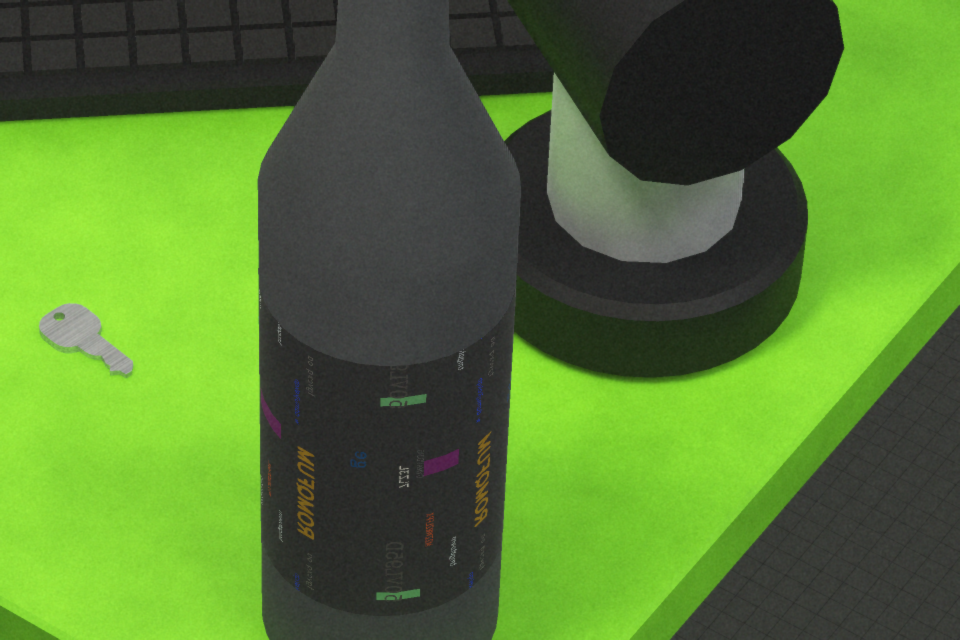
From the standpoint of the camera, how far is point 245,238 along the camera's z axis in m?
1.404

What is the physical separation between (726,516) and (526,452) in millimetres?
71

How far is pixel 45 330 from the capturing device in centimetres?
136.5

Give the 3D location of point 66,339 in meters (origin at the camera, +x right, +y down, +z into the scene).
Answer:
(-0.141, 0.007, 1.362)

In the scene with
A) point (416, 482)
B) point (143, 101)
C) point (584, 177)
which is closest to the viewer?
point (416, 482)

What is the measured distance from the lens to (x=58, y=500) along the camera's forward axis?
131.4 centimetres

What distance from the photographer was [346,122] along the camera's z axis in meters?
1.114

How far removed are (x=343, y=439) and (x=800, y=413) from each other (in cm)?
23.0

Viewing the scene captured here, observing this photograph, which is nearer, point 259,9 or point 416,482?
point 416,482

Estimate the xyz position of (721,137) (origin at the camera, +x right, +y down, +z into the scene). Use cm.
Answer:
(7.8, -5.9, 129.8)

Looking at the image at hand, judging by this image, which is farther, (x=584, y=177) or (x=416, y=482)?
(x=584, y=177)

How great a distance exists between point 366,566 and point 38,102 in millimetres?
296

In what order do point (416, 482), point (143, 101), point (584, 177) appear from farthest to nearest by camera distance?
point (143, 101) > point (584, 177) > point (416, 482)

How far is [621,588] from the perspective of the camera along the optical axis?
4.248 feet

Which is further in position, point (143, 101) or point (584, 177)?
point (143, 101)

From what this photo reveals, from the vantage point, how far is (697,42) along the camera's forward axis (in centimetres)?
126.3

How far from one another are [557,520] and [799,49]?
0.569ft

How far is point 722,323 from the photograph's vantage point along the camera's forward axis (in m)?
1.347

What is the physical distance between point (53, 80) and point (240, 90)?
0.067m

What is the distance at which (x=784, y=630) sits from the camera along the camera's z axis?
2.440 metres

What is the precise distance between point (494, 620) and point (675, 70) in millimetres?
184

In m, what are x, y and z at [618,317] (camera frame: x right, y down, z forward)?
(0.046, -0.001, 1.338)

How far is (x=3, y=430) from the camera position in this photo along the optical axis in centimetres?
133.5
